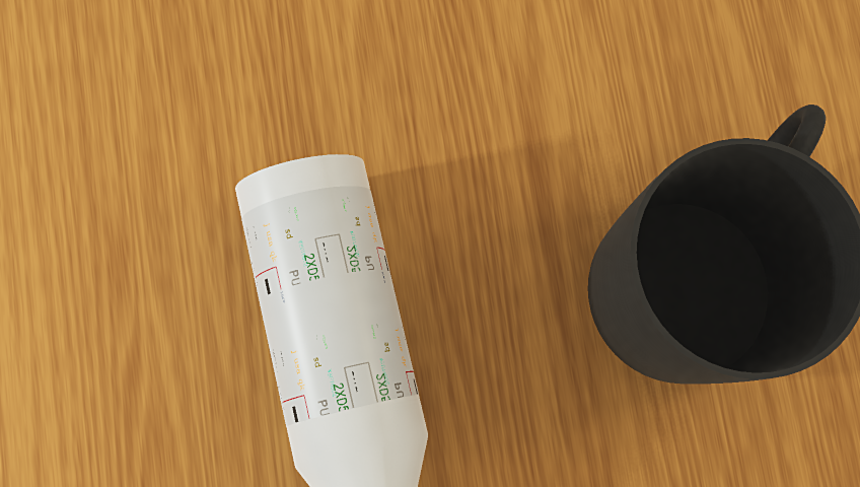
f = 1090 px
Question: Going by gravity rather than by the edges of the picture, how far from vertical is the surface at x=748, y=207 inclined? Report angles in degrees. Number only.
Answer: 2

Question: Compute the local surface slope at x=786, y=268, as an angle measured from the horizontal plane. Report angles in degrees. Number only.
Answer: 87

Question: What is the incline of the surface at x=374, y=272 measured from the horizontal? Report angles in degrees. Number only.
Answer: 50

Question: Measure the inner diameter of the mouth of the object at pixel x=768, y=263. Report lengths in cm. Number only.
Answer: 9.3

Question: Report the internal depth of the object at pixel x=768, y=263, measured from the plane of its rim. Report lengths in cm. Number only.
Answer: 10.3

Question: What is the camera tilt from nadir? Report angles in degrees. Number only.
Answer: 10

